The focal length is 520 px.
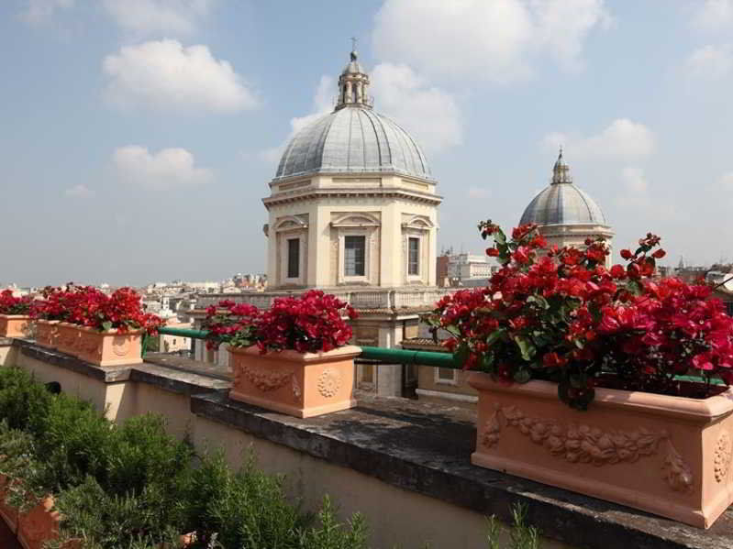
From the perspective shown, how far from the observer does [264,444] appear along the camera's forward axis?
10.2 ft

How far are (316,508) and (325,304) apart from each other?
115 cm

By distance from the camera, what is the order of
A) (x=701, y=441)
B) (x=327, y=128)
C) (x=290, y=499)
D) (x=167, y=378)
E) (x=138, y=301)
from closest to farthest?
(x=701, y=441) → (x=290, y=499) → (x=167, y=378) → (x=138, y=301) → (x=327, y=128)

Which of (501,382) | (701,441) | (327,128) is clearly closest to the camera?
(701,441)

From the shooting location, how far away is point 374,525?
97.6 inches

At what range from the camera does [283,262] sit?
2741cm

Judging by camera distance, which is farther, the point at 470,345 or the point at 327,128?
the point at 327,128

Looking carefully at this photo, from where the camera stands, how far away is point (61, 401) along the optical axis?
4315 mm

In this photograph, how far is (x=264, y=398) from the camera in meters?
3.30

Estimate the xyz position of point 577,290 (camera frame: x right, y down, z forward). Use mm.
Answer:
(801, 62, 1956)

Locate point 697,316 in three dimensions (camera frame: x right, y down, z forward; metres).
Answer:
(1.11, 0.14, 1.73)

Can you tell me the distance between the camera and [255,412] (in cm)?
317

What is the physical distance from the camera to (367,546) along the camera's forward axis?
2.36 m

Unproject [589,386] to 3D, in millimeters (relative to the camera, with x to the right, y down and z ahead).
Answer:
(784, 394, 1814)

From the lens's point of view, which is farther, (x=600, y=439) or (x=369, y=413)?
(x=369, y=413)

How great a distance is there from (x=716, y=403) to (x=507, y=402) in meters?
0.72

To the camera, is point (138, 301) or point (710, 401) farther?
point (138, 301)

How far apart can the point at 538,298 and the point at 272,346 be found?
1776 mm

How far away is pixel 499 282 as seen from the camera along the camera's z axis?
7.26ft

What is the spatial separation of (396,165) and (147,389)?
23989 millimetres

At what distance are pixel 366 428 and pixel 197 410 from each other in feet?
4.64

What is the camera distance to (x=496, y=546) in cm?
161

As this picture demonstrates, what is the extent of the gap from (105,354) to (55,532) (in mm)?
2348
